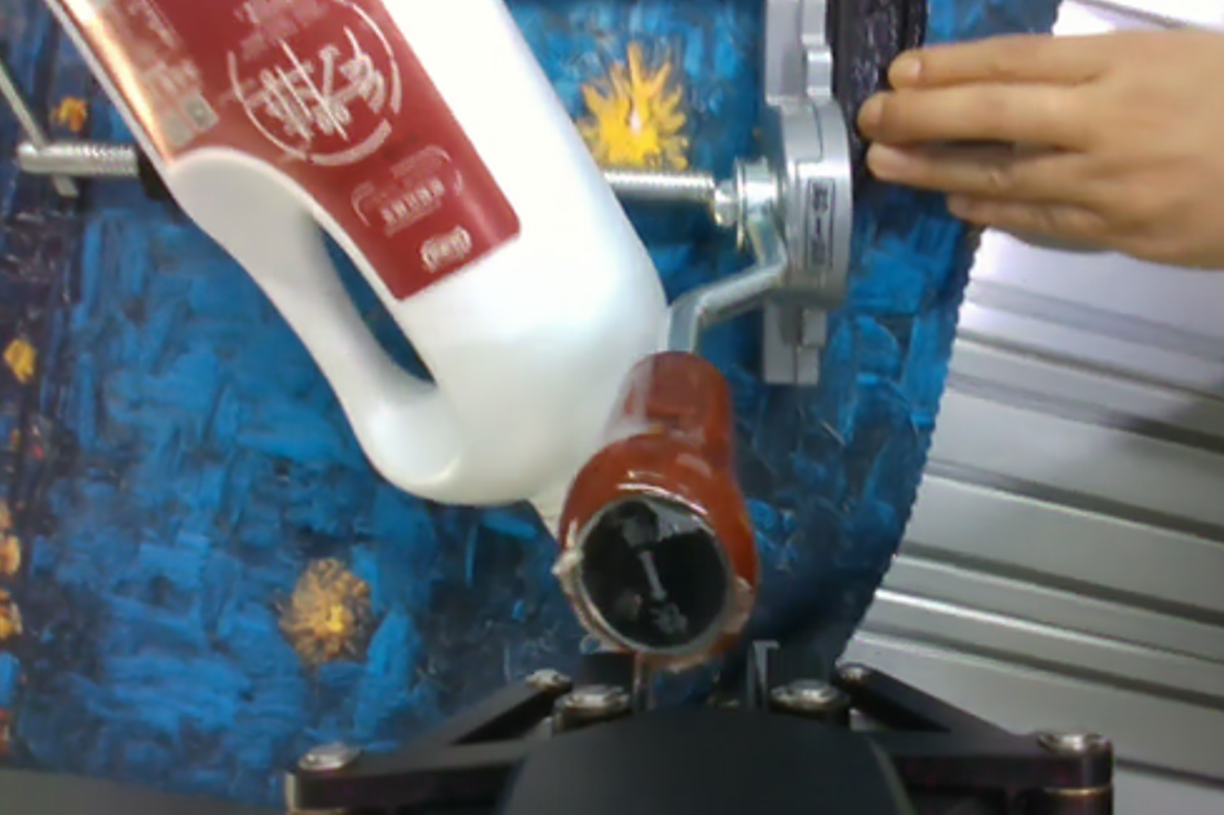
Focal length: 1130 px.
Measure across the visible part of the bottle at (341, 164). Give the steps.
True size ≈ 12.2 cm
Edge pixels: (224, 247), (522, 38)
Size in the image = √((522 - 224)² + (247 - 38)²) = 364 px
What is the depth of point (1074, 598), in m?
0.52
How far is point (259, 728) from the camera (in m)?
0.50
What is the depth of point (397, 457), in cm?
40.0
